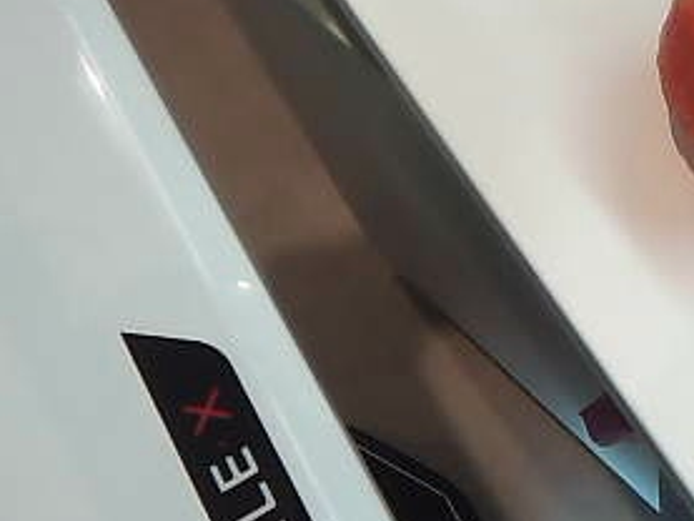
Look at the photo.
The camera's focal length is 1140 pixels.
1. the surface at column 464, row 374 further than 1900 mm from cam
no
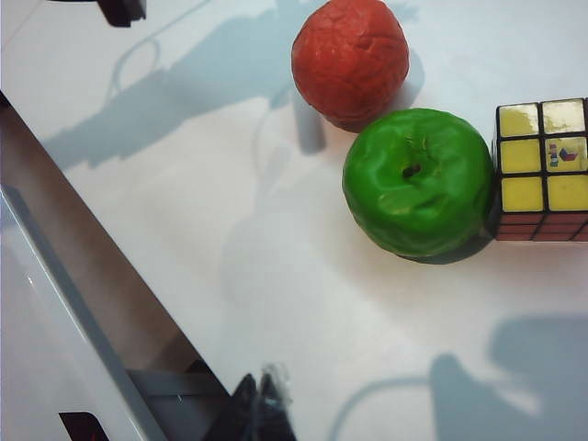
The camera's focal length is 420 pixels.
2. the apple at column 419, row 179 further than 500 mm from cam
no
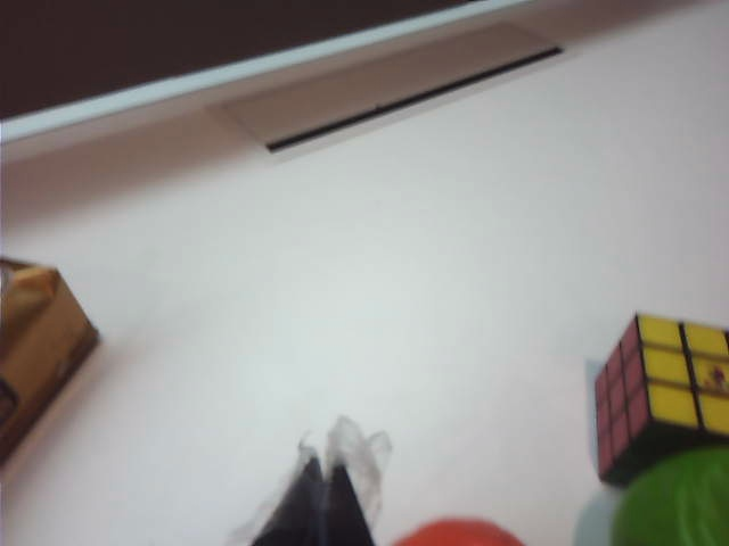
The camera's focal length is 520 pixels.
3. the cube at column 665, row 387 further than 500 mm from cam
no
